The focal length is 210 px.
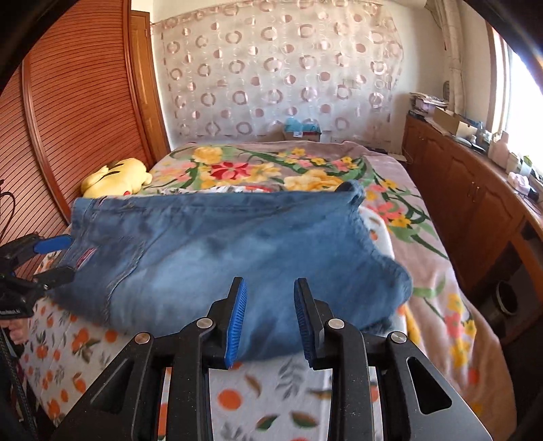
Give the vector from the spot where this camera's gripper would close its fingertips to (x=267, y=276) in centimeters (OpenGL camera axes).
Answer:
(-0.4, -0.7, -7.7)

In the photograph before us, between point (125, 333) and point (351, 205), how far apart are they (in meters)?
0.318

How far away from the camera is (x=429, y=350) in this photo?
0.306 metres

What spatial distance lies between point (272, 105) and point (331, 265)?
1.818 metres

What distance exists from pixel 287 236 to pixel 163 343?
7.41 inches

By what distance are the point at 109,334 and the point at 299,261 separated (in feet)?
0.794

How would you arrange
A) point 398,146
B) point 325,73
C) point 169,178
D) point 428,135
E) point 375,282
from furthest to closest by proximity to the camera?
point 398,146
point 325,73
point 428,135
point 169,178
point 375,282

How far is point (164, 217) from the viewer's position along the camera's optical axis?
276 mm

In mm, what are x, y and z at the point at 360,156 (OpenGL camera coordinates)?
(516, 431, -1075)

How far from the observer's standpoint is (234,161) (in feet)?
3.538

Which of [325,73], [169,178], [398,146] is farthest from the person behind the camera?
[398,146]

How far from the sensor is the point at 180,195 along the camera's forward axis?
1.028 feet

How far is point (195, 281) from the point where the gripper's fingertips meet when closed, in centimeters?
9.8

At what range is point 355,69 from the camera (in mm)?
1236

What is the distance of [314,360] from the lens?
6.6cm

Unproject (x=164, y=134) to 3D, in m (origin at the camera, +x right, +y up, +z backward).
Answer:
(-1.113, 1.030, -1.838)

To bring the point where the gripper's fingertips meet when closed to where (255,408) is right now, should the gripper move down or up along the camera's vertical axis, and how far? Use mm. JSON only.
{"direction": "down", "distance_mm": 113}

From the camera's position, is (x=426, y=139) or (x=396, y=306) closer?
(x=396, y=306)

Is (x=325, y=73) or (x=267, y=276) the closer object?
(x=267, y=276)

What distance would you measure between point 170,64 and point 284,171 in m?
1.712

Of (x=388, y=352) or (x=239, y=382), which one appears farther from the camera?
(x=239, y=382)

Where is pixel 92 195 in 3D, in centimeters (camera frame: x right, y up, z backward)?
(-69.6, 14.2, -59.3)

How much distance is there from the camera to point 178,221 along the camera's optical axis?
271 millimetres

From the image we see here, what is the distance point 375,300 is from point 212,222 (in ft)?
0.692

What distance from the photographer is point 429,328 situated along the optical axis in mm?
343

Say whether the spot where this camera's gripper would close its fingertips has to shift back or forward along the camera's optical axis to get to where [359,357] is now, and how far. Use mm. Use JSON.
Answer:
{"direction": "back", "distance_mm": 72}

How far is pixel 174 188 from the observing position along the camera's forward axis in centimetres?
83.0
